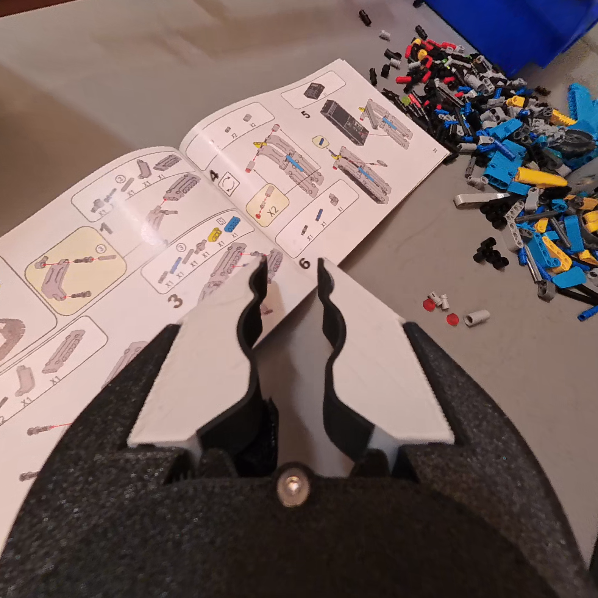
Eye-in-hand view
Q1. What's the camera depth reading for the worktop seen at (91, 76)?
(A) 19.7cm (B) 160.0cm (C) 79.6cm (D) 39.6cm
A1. A

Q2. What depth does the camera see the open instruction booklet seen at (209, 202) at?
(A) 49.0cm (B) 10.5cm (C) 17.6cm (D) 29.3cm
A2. C

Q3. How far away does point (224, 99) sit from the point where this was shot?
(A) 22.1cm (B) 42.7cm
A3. A

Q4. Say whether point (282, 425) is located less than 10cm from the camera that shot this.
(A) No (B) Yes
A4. A

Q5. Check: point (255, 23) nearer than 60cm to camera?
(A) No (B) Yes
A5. B

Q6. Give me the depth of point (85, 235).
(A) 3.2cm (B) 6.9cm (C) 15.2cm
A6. C

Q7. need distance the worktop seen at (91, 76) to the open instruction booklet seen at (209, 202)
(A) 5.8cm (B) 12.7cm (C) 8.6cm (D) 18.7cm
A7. B

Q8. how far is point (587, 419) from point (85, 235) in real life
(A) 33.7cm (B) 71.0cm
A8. A

